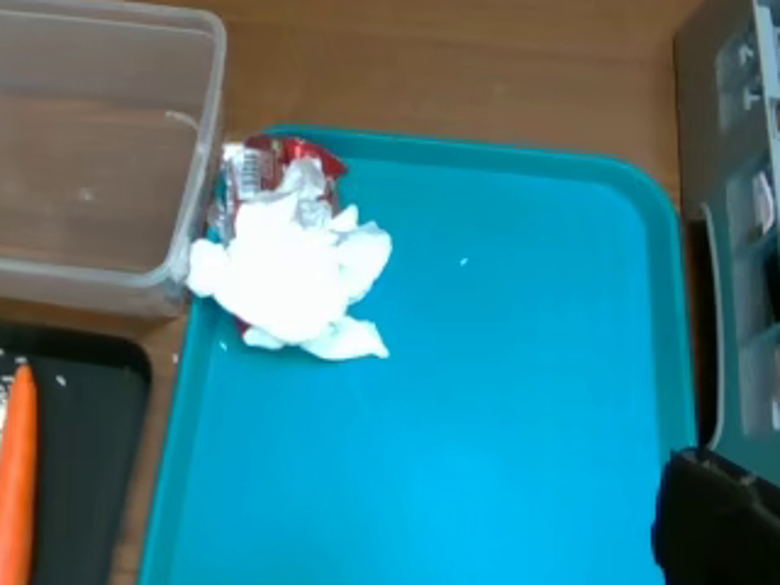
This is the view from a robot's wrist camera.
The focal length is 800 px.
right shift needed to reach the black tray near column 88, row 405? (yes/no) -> No.
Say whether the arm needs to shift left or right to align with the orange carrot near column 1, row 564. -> left
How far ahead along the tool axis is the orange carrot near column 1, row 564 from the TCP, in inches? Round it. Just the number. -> 9
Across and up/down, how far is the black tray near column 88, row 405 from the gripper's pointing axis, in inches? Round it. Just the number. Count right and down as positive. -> [-5, 10]
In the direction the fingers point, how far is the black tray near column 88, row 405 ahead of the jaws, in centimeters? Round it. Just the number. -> 31
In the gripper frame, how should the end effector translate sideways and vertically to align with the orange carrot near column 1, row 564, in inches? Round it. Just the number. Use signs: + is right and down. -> [-6, 12]
